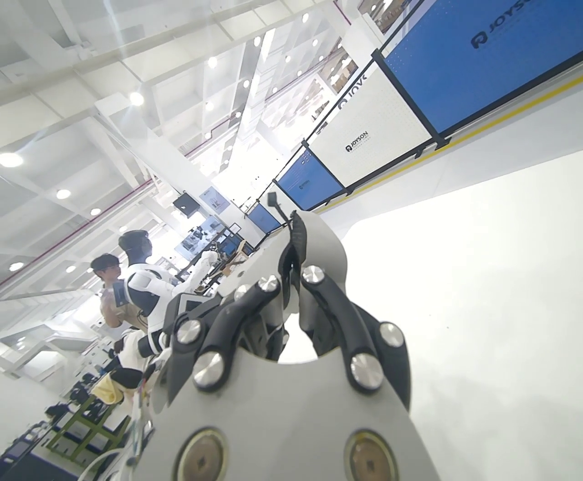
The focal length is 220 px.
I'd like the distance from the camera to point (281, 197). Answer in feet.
Depth: 13.6 feet.

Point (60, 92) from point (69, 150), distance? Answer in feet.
Just about 3.4 feet.

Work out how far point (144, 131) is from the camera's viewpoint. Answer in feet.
12.5 feet from the camera.

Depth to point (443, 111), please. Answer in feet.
Roughly 6.1 feet.

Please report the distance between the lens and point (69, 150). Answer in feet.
Around 11.4 feet.

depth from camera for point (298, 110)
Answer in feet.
Its depth is about 19.6 feet.

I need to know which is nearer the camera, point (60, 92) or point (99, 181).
Point (60, 92), I think.

